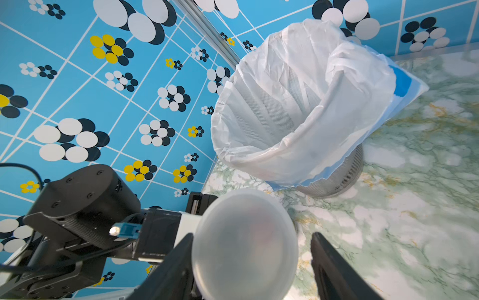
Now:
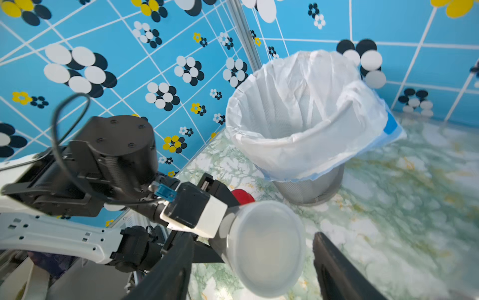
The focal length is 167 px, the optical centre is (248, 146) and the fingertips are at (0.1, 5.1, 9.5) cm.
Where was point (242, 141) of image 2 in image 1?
[232, 163]
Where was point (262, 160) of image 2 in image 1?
[263, 174]
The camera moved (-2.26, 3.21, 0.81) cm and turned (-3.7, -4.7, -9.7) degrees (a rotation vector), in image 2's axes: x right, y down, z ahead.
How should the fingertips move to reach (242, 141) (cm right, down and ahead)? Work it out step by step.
Same point in image 1: (232, 163)
Lens distortion: small, but non-square pixels can throw off triangulation
Depth by eye ≈ 25.3 cm
Right of the camera = (x - centre x) × depth / focal length = (242 - 248) × 25.3 / 167 = -0.9 cm
Down from the camera = (y - centre y) × depth / focal length = (141 - 146) × 25.3 / 167 = -0.8 cm
From the fingertips = (right, down, depth) - fingertips = (-0.9, -0.8, 25.3) - (0.1, 5.1, 9.5) = (-1.0, -5.9, 15.8) cm
Would the fingertips close on that exact spot? no
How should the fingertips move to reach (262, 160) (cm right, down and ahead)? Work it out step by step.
Same point in image 1: (263, 174)
Lens distortion: small, but non-square pixels can throw off triangulation
Depth by eye ≈ 24.3 cm
Right of the camera ≈ 2.1 cm
Down from the camera ≈ 1.9 cm
From the fingertips = (right, down, depth) - fingertips = (2.1, 1.9, 24.3) - (0.1, 5.1, 9.5) = (2.0, -3.2, 14.8) cm
Would the fingertips close on that exact spot? no
